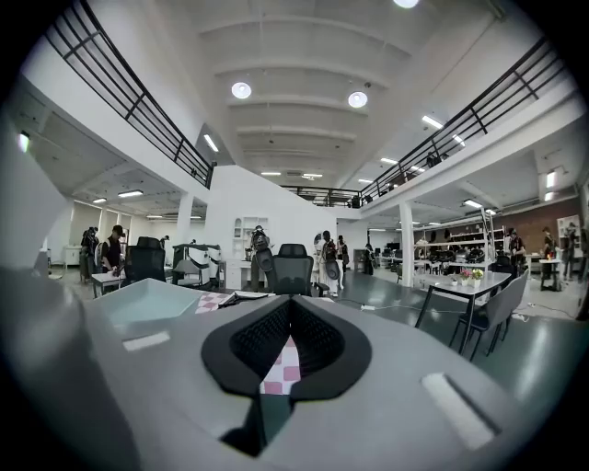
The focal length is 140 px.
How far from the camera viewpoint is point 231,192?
4.140 meters

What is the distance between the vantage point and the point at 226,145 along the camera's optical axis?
5.198m

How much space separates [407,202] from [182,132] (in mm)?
6588

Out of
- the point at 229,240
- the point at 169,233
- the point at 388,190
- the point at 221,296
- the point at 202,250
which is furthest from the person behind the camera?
the point at 169,233

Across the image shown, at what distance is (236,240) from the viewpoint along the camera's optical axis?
3.916 meters

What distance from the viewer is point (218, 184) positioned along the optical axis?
4186 millimetres

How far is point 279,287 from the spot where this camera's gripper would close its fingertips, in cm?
164.0

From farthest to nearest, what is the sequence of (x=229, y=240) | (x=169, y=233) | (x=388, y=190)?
(x=169, y=233)
(x=388, y=190)
(x=229, y=240)

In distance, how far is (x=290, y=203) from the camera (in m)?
4.131

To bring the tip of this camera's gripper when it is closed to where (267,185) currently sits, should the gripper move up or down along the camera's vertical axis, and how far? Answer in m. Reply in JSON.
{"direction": "up", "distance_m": 1.485}

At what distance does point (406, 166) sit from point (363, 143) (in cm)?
290.5

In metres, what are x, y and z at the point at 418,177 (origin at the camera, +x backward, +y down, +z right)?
(-2.666, -1.360, 3.159)

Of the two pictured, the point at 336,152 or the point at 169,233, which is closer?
the point at 169,233

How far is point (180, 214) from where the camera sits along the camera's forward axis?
10.088 feet

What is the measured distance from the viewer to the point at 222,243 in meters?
3.890

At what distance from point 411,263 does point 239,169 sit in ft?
19.515

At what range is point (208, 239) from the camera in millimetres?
3902

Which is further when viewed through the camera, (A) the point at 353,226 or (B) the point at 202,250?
(A) the point at 353,226

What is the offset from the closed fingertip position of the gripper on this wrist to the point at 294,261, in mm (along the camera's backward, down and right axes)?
(-1588, 325, 38)

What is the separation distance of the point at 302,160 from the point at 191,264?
753.7cm

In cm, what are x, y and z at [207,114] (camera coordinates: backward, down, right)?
(-343.6, -394.1, -286.3)

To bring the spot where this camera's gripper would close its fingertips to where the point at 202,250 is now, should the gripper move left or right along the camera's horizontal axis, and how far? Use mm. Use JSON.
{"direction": "left", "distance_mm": 1956}

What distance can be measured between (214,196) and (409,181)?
5772 millimetres

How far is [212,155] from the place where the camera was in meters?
6.165

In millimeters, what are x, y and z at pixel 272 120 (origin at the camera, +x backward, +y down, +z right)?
(-5146, -4829, -855)

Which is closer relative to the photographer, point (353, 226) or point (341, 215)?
point (341, 215)

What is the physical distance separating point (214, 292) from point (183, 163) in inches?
142.51
